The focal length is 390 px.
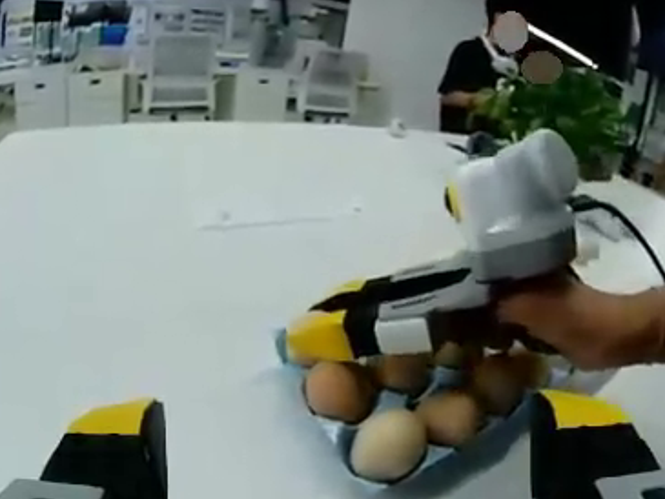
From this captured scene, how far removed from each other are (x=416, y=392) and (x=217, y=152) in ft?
2.112

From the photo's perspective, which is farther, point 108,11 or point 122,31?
point 108,11

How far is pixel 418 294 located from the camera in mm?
246

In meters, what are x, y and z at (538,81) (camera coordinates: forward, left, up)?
(0.715, -0.458, 0.368)

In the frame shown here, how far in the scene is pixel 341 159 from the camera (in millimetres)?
816

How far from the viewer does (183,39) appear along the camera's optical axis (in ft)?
6.557

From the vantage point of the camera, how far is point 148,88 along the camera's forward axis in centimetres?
205.7

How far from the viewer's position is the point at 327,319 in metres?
0.237

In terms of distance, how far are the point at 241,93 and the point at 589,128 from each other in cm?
226.2

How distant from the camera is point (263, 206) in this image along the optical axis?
0.542 metres

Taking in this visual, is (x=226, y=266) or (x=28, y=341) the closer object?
(x=28, y=341)

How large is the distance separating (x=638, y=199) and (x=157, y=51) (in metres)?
2.584

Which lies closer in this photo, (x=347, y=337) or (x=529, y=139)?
(x=529, y=139)

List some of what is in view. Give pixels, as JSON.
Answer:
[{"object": "blue egg tray", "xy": [474, 443]}]

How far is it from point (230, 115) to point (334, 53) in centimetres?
88.4

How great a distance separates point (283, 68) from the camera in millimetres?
3062

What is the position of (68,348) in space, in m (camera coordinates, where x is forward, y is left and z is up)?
(0.252, 0.211, -0.083)

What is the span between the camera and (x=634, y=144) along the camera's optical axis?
156.6 cm
